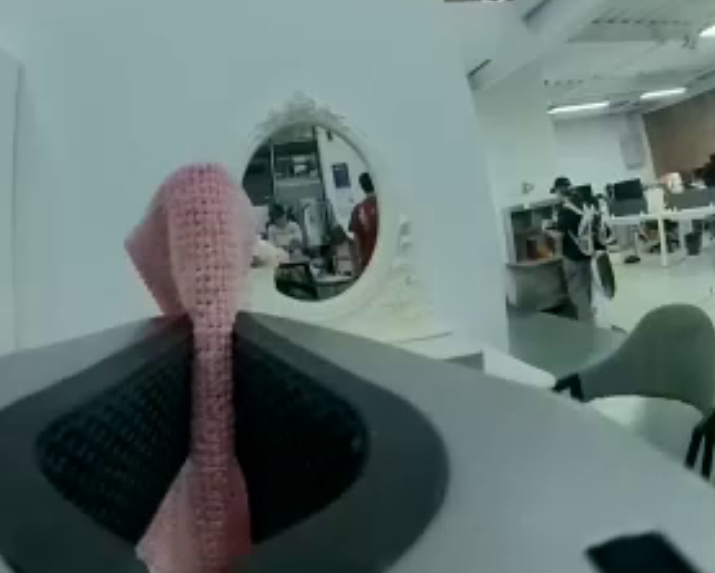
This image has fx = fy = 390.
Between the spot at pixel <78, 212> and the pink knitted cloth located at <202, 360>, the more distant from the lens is the spot at pixel <78, 212>.
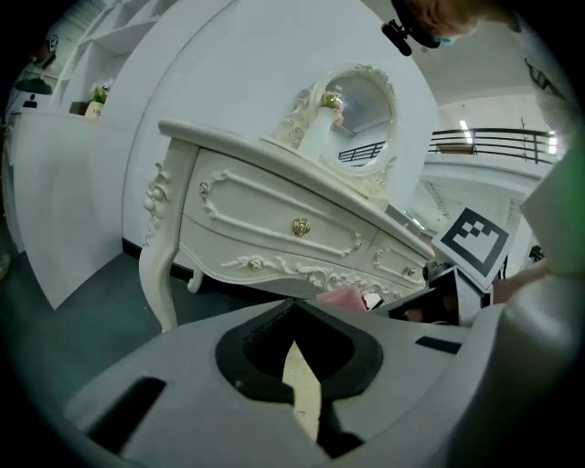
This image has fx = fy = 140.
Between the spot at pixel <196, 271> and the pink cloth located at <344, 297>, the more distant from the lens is the spot at pixel <196, 271>.
